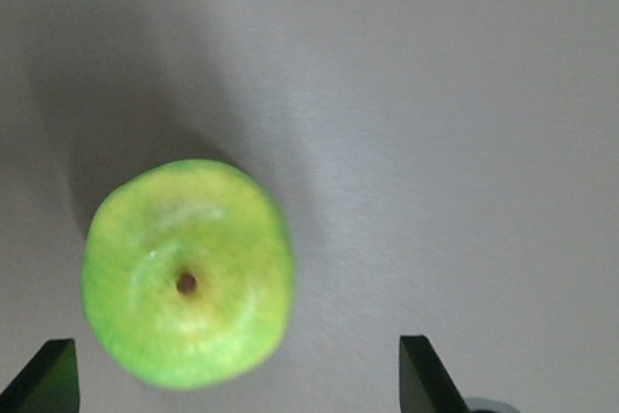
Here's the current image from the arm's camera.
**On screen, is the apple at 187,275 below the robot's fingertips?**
No

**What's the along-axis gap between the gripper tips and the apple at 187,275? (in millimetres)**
6 mm

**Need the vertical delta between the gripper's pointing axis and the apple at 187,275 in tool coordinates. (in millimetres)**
Up by 21 mm

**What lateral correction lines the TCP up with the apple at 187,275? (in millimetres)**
Left by 16 mm

